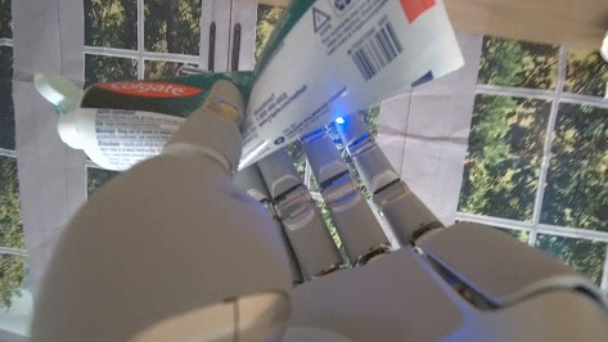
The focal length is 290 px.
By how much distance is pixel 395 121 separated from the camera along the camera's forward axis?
0.48 meters

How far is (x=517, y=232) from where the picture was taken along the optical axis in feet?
1.48

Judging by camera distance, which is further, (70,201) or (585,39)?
(70,201)

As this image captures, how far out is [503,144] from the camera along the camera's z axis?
0.45 meters

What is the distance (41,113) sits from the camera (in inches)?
24.01

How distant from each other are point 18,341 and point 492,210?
1030 mm

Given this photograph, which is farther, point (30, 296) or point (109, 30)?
point (30, 296)

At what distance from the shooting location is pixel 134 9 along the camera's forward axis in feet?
1.83

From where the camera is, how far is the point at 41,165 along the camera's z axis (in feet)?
2.03

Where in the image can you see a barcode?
(377,46)

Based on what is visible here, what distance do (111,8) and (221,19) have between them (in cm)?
21.0

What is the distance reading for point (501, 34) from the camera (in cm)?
43.9

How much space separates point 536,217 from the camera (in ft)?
1.46

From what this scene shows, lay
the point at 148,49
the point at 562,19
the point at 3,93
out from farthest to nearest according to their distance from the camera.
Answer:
the point at 3,93, the point at 148,49, the point at 562,19

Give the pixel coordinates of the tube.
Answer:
(162,103)

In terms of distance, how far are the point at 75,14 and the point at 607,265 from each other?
1.01 meters

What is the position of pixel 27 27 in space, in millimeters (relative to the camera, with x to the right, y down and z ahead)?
(-516, -243, 604)

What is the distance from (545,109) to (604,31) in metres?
0.11

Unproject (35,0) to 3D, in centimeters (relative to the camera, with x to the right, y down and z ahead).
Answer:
(-49.2, -28.5, 59.7)
